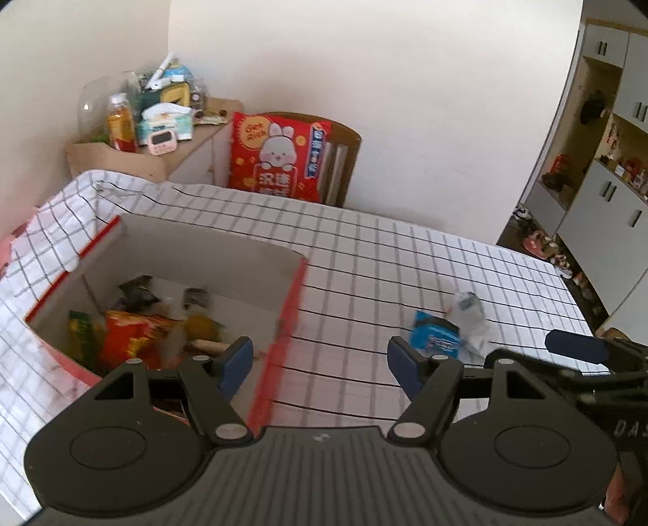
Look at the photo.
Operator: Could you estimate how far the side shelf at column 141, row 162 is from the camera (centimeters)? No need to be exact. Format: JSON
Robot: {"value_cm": 57}
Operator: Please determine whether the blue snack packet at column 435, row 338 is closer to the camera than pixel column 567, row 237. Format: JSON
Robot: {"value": true}
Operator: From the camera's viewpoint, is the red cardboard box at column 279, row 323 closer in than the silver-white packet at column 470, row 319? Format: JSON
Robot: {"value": true}
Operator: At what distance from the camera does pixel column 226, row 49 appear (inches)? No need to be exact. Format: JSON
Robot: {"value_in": 34}
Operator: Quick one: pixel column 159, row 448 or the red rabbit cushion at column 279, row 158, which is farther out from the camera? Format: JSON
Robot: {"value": "red rabbit cushion at column 279, row 158"}
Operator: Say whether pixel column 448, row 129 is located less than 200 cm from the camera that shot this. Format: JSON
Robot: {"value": true}
